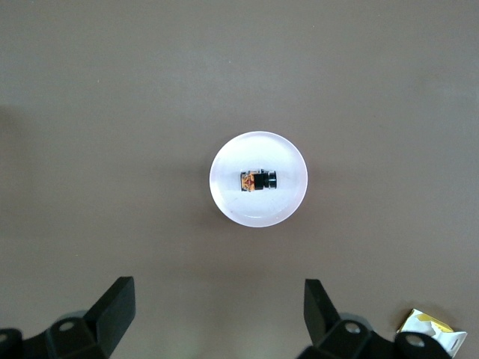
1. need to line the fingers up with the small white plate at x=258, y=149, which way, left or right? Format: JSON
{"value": "right"}
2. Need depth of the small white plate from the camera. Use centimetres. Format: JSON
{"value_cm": 55.0}
